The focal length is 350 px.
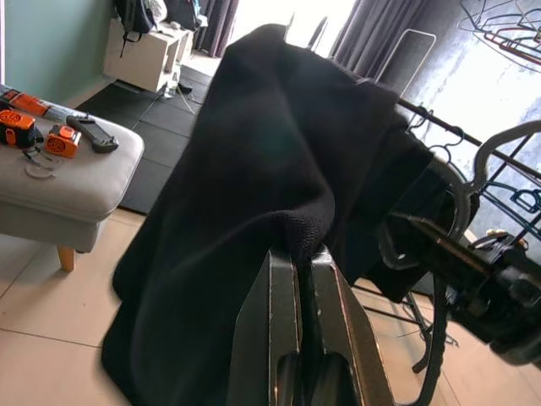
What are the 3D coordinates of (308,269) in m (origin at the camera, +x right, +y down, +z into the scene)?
(0.008, 0.016, 0.084)

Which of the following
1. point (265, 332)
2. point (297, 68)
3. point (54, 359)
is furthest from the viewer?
point (54, 359)

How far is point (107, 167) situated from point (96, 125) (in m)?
0.20

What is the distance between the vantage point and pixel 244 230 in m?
0.11

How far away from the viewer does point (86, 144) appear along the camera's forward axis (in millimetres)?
1086

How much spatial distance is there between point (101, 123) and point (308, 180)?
4.255ft

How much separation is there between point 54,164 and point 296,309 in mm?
1077

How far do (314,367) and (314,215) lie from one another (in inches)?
1.81

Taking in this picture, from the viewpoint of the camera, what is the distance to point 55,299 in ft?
3.34

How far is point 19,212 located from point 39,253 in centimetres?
28.3

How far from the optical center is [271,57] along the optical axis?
184mm

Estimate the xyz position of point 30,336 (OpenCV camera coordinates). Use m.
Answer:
(-0.651, 0.358, 0.916)

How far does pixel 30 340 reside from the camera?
91.0cm

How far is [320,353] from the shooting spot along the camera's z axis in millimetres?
65

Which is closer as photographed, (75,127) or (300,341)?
(300,341)

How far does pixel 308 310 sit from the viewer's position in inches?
2.90

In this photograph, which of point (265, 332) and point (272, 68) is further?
point (272, 68)

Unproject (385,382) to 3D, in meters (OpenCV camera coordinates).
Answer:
(0.022, 0.035, 0.066)

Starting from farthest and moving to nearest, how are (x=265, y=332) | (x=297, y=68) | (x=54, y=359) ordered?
(x=54, y=359) > (x=297, y=68) > (x=265, y=332)

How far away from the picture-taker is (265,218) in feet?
0.34

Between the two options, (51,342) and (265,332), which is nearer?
(265,332)

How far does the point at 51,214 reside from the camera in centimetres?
91.3

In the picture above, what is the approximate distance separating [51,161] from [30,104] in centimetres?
29.1
